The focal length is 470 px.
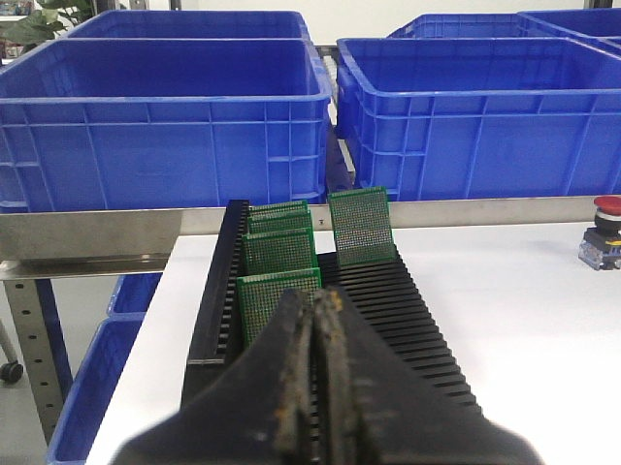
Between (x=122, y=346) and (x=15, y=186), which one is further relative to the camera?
(x=122, y=346)

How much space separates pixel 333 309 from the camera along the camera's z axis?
0.337 ft

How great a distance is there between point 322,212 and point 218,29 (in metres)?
0.64

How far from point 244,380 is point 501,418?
0.32 m

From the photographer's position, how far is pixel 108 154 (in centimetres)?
55.7

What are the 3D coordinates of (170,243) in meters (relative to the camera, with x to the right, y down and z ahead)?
(-0.181, 0.042, 0.612)

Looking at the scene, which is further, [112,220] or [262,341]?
[112,220]

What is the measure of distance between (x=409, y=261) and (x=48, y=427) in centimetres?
74.0

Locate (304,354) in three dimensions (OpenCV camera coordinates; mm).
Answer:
(-1, 28, 93)

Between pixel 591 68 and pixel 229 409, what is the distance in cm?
89.4

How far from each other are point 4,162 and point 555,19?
45.64 inches

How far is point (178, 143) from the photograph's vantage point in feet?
1.83

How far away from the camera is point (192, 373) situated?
0.25 m

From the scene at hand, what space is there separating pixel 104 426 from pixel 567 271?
471 millimetres

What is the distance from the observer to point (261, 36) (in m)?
1.07

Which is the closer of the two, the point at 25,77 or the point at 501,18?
the point at 25,77

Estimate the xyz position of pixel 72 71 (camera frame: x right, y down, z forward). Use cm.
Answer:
(-38.9, -22.8, 78.1)

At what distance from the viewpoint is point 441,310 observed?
456 millimetres

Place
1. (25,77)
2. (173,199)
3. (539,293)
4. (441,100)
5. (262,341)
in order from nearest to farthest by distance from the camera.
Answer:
(262,341)
(539,293)
(441,100)
(173,199)
(25,77)

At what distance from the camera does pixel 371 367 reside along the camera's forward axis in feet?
0.25

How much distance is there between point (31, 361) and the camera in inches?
31.27

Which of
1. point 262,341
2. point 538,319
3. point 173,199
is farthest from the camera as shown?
point 173,199

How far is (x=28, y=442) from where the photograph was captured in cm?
117.4
